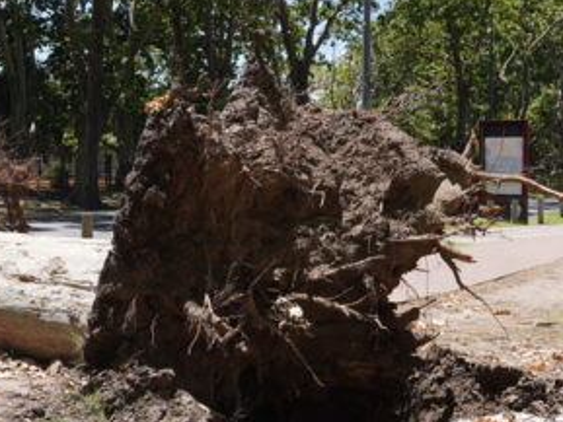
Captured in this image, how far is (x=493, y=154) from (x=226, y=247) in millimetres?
18428

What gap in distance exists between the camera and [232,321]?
23.3 feet

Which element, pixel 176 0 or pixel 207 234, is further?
pixel 176 0

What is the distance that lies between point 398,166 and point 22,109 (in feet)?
108

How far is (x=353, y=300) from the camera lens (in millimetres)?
7349

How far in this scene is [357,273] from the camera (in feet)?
24.0

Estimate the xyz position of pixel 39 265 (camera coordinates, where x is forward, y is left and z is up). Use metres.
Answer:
(8.70, 1.71, -0.39)

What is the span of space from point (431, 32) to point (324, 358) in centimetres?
4513

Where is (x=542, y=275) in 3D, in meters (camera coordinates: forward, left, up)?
(16.96, -3.40, -0.83)

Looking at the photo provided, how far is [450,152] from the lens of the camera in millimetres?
7737

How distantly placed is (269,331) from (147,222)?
94 cm

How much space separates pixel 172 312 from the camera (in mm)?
7175

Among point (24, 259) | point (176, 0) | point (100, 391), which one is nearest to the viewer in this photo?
point (100, 391)

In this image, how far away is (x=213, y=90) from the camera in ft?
25.0

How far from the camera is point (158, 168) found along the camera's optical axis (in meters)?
7.15

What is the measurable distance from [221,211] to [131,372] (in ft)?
3.51

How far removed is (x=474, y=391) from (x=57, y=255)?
10.1 ft

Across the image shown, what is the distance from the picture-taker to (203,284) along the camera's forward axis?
23.6 ft

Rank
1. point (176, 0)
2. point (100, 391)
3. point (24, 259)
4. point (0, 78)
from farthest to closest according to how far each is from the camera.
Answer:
point (0, 78), point (176, 0), point (24, 259), point (100, 391)

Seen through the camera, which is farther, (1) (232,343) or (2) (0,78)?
(2) (0,78)

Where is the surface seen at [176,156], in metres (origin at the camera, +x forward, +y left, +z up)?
(7.10, 0.60, 0.31)

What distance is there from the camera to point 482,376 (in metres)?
7.54
